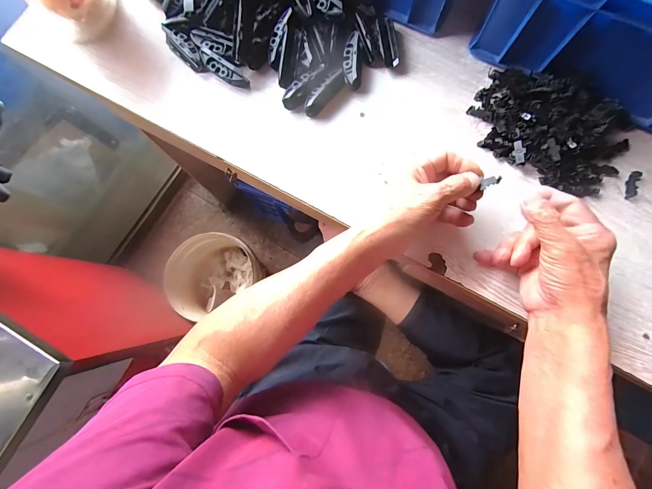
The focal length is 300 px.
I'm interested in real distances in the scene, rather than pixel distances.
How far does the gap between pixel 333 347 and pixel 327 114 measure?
346mm

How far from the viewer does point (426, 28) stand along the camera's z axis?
15.94 inches

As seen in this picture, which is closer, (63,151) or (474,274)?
(474,274)

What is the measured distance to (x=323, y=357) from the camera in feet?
1.52

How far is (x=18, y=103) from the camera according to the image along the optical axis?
811 mm

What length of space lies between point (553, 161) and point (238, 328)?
0.39 meters

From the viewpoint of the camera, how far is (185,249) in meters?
0.96

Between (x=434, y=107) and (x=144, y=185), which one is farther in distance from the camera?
(x=144, y=185)

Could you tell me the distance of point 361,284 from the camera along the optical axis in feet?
1.76

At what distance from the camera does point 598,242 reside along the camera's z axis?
0.27 meters

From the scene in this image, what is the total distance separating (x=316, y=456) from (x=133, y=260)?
1.20m

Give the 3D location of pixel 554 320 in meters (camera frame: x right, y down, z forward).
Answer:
(0.208, 0.069, 0.276)

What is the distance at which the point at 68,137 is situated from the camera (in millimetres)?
939

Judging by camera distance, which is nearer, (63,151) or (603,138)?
(603,138)

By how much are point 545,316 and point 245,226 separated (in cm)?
102.5

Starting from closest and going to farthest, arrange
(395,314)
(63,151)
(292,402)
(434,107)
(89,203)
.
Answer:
(292,402) < (434,107) < (395,314) < (63,151) < (89,203)

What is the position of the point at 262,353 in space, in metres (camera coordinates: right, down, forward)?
(-0.066, 0.112, 0.312)

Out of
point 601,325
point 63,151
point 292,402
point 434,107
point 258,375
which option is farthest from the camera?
point 63,151

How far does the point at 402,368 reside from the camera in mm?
1047

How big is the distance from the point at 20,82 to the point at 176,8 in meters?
0.71

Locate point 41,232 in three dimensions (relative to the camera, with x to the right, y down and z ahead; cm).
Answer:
(-102.5, -4.3, 109.7)

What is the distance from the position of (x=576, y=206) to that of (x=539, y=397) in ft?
0.60

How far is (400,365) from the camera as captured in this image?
1.04m
